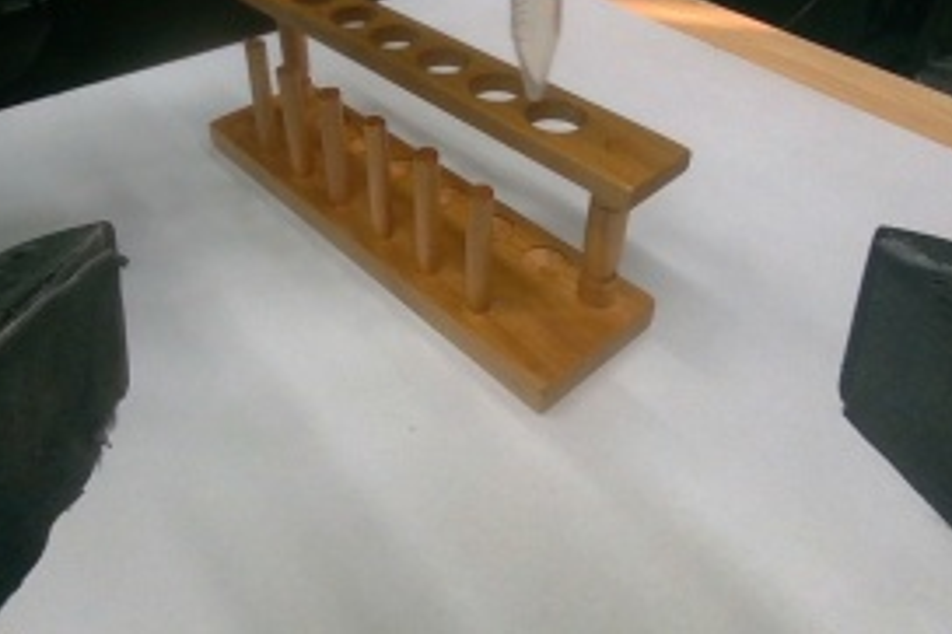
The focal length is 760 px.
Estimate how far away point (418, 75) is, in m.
0.304
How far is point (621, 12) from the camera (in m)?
0.546
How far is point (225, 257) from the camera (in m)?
0.351
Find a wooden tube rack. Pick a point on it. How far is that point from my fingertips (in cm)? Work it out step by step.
Where the fingertips would meet: pixel (464, 257), depth ≈ 11.2 cm
Wooden tube rack: pixel (526, 295), depth ≈ 30.4 cm
Ahead = object depth - fingertip depth = 30.4 - 11.2 = 19.2 cm
Right of the fingertips ≈ 4.0 cm
Down from the fingertips ≈ 2.7 cm
Total distance = sqrt(ahead^2 + right^2 + down^2) = sqrt(19.2^2 + 4.0^2 + 2.7^2) = 19.8 cm
